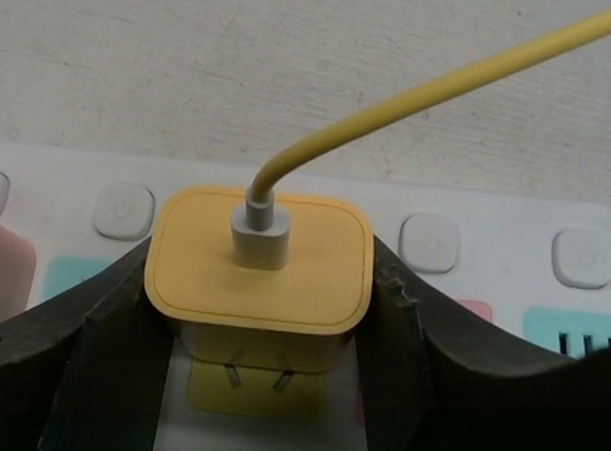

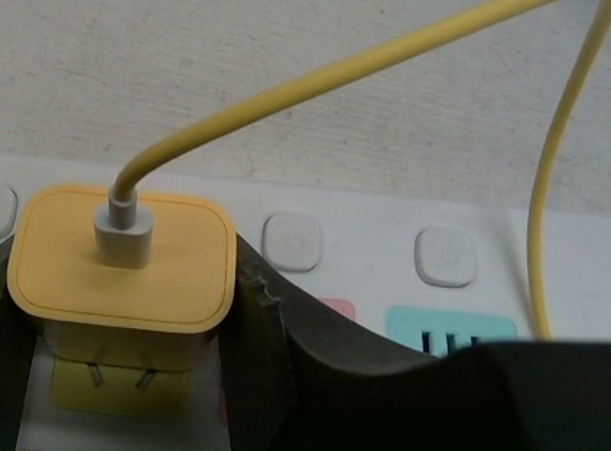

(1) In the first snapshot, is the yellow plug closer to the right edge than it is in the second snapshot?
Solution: yes
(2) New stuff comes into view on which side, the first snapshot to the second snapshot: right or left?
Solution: right
